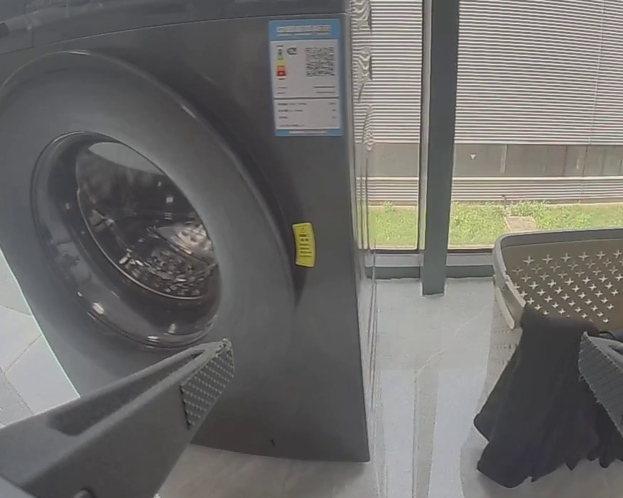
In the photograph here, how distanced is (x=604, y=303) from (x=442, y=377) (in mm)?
388

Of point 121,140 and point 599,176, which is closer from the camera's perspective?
point 121,140

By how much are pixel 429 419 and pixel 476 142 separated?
2.342 feet

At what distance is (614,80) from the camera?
0.730 m

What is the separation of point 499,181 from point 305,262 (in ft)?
2.643

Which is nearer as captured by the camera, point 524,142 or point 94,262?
point 94,262

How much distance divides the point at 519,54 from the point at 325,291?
824 millimetres

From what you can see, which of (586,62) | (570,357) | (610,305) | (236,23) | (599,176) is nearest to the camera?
(236,23)

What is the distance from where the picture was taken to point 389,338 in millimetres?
915

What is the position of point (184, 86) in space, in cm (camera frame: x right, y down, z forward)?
(-13.0, -15.2, 33.7)

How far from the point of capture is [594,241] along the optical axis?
0.582 metres

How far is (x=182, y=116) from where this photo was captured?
310mm

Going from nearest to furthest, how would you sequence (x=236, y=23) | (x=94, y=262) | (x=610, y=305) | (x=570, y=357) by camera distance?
1. (x=236, y=23)
2. (x=570, y=357)
3. (x=94, y=262)
4. (x=610, y=305)

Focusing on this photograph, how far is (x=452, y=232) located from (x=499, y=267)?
1.871 feet

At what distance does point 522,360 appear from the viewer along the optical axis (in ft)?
1.448

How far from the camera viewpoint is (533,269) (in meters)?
0.630

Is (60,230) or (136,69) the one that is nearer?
(136,69)

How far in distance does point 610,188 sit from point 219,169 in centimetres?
116.5

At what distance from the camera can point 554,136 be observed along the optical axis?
863 mm

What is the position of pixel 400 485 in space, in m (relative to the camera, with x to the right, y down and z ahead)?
(0.133, 0.421, 0.602)

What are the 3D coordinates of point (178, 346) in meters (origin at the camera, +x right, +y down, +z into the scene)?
(-0.182, 0.136, 0.516)

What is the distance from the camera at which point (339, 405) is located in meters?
0.547

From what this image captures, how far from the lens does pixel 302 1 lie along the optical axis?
0.274 metres
